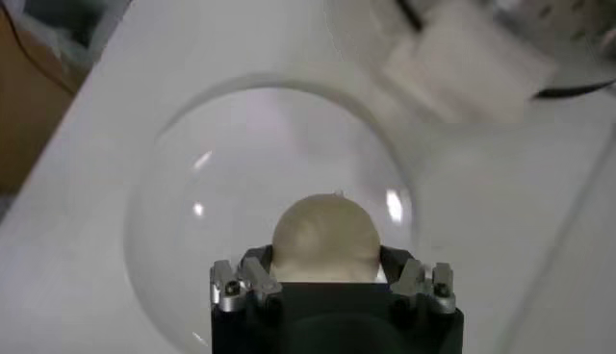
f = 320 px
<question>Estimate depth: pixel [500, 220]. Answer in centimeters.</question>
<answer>41.0cm</answer>
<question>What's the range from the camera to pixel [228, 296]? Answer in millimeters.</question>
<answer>142mm</answer>
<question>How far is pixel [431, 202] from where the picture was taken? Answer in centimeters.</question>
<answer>39.5cm</answer>
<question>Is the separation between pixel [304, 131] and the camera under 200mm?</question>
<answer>no</answer>
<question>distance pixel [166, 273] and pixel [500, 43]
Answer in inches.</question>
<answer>14.5in</answer>
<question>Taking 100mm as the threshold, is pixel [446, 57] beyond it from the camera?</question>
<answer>yes</answer>
